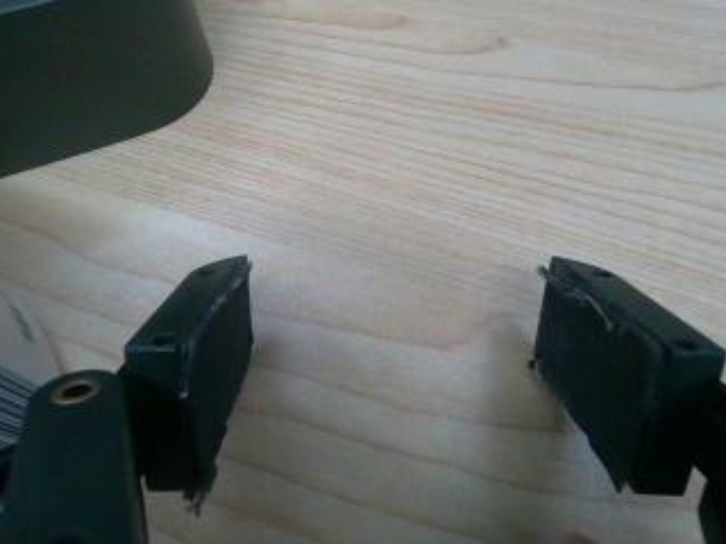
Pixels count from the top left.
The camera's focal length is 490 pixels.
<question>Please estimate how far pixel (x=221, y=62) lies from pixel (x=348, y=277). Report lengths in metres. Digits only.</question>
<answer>0.086</answer>
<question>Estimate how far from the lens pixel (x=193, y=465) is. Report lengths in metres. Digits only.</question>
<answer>0.065</answer>
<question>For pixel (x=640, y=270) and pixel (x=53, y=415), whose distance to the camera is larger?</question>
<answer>pixel (x=640, y=270)</answer>
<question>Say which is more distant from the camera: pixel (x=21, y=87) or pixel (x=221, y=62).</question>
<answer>pixel (x=221, y=62)</answer>
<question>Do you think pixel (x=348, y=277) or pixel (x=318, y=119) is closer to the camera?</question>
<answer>pixel (x=348, y=277)</answer>
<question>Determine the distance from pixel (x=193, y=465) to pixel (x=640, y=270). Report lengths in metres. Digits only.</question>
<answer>0.106</answer>
